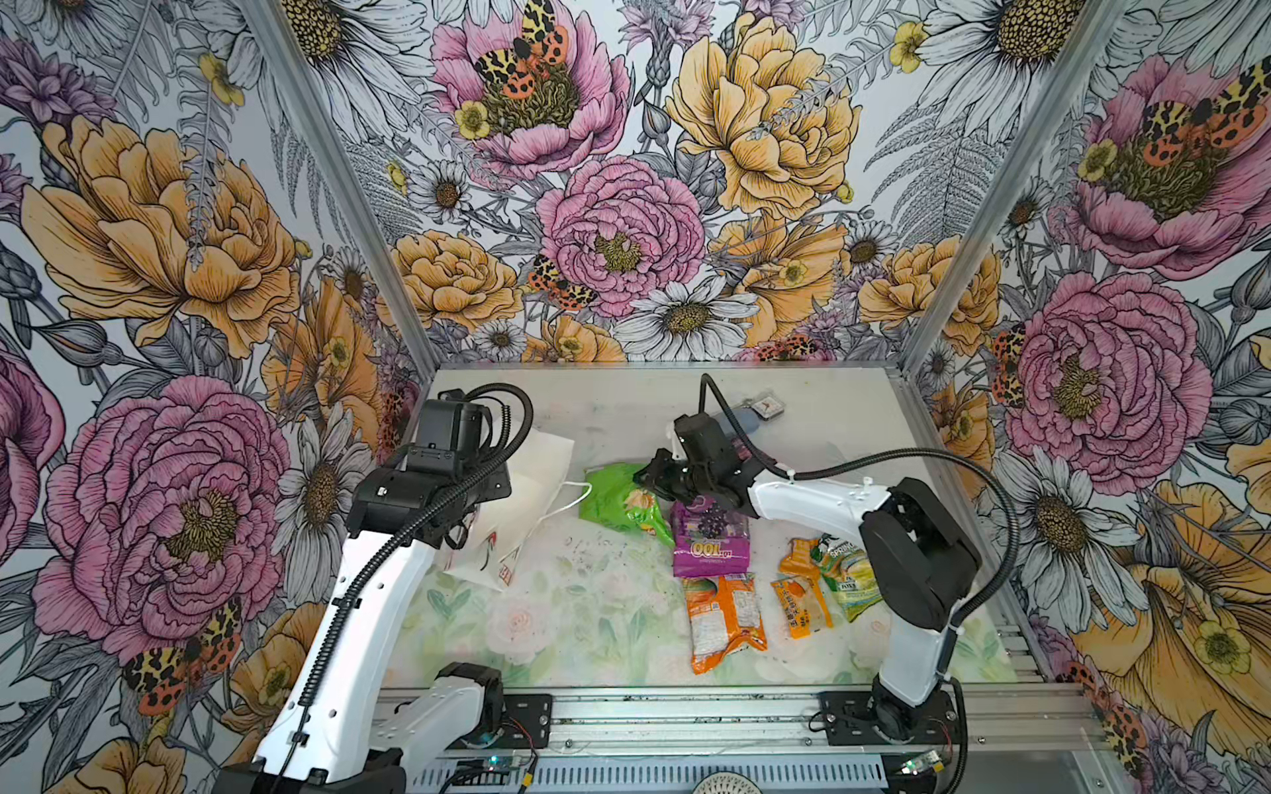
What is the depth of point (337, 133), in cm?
84.7
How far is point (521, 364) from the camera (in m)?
1.27
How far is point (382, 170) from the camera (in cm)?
89.9
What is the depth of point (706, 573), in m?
0.87
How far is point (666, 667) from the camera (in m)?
0.81
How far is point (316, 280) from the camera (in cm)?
84.4
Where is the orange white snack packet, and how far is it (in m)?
(725, 616), 0.815 m
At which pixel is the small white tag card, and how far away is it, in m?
(766, 407), 1.125 m
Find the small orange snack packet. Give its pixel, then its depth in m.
(801, 597), 0.862 m
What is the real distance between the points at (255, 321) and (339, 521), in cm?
38.1
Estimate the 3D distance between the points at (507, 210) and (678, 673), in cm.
88.0
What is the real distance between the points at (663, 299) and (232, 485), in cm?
82.1
